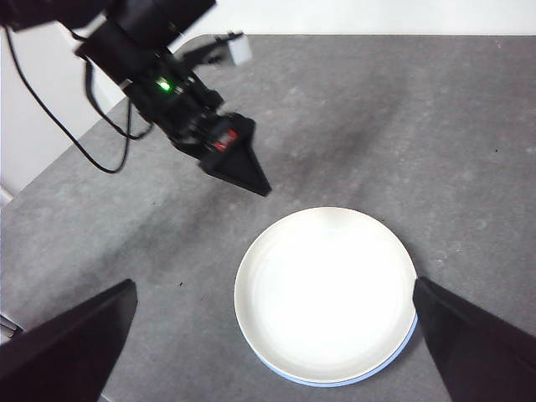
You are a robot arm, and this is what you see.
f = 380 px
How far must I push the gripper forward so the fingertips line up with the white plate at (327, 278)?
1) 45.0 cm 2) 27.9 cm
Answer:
2)
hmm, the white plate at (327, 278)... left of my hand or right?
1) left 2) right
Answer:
2)
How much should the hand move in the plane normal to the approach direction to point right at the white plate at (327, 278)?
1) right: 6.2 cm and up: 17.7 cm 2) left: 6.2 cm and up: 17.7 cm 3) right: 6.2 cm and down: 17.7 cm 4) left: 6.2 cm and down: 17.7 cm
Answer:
3)
